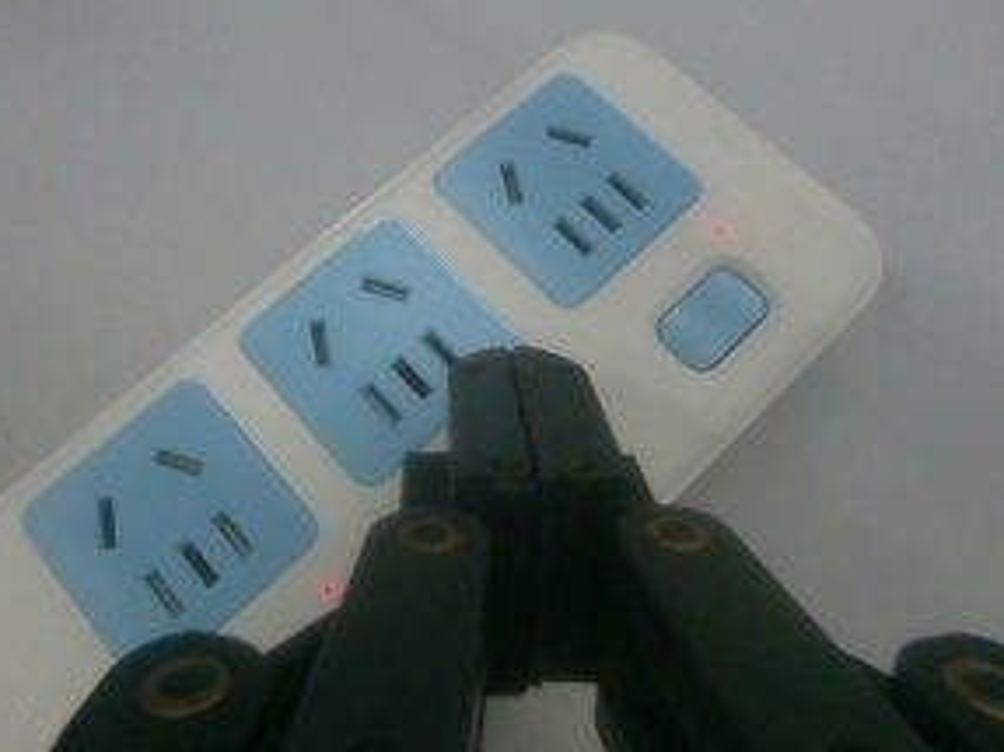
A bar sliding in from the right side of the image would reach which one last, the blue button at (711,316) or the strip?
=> the strip
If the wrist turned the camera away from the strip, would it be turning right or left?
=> right
